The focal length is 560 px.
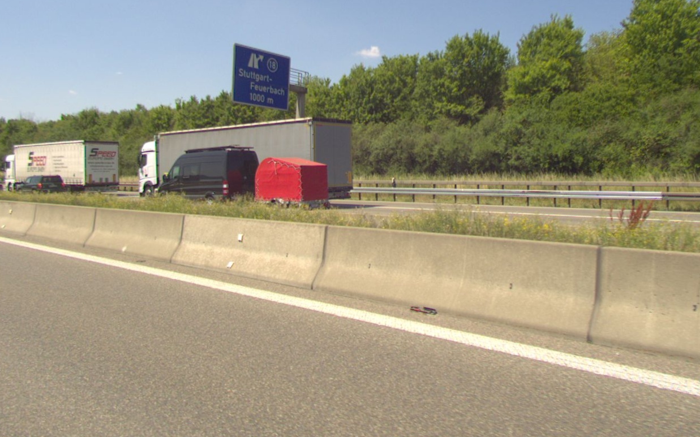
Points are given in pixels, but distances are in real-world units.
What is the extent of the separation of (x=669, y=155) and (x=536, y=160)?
7515 mm

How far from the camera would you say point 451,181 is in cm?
3510

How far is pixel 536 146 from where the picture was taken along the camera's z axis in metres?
35.6

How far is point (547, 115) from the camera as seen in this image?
1473 inches

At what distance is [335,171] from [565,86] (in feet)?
85.9

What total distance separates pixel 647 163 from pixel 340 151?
18.9 m

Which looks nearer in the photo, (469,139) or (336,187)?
(336,187)

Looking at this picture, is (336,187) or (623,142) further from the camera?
(623,142)

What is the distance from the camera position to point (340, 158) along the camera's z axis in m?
25.9

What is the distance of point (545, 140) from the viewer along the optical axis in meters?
36.2

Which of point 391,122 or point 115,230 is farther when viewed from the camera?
point 391,122

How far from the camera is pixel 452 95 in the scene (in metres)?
45.2

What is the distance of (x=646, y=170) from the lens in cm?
3185

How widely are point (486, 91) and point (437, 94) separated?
6.27 m

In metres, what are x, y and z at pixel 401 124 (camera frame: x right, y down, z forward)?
(4.32, -7.64, 46.35)

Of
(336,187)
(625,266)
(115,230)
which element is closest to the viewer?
(625,266)

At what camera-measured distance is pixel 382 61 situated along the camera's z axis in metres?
54.6

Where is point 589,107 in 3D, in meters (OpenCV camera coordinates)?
(15.99, -7.16, 36.67)

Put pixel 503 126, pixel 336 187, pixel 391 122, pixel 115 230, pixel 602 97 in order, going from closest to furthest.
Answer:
pixel 115 230 → pixel 336 187 → pixel 602 97 → pixel 503 126 → pixel 391 122

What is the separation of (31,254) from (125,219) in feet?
6.48

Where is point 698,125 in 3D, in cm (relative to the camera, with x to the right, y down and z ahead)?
(1879, -485, 2957)

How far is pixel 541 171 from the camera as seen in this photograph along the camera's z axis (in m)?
36.0

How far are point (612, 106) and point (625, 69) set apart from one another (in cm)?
479
